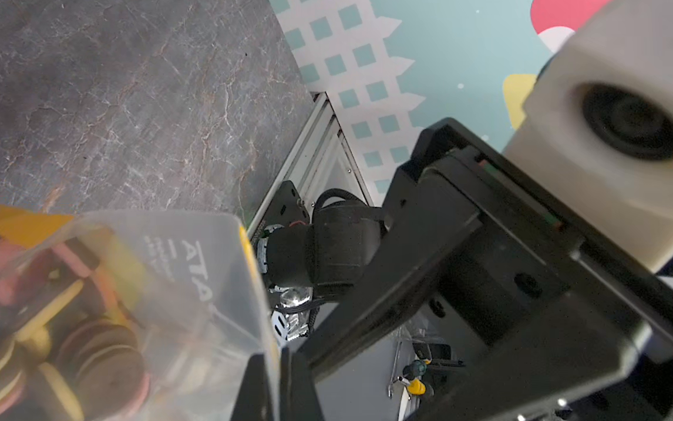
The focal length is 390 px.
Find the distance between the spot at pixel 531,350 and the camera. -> 12.6cm.
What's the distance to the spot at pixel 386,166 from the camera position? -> 72.4cm.
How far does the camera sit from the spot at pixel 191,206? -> 36.2cm.
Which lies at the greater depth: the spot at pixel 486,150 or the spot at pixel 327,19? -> The spot at pixel 327,19.
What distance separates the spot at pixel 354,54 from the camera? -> 60.4cm.
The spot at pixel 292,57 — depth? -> 57.6cm.
